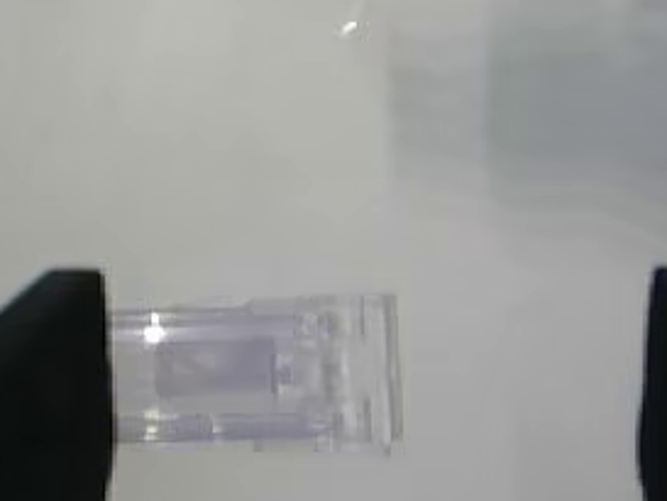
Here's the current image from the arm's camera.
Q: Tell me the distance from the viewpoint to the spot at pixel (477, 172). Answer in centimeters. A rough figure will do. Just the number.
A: 30
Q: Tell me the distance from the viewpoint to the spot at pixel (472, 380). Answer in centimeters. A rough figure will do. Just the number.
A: 31
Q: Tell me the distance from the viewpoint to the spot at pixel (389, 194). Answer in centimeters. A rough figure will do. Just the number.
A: 30
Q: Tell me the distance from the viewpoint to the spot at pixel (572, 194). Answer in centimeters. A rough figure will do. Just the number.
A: 30
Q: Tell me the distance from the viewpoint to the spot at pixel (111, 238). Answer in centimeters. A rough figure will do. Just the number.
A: 31
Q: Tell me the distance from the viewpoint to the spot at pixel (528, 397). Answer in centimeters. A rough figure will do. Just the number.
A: 31
